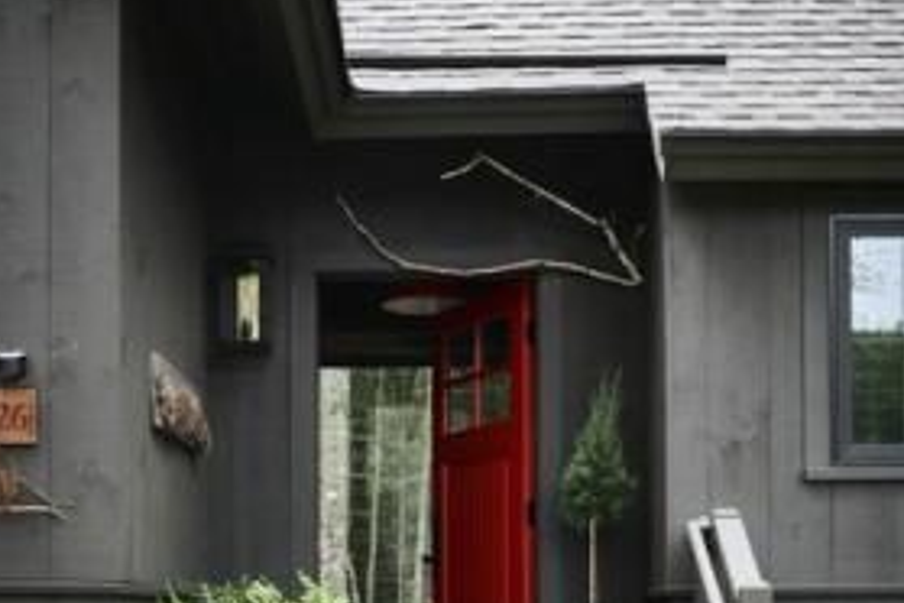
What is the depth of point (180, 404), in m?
6.711
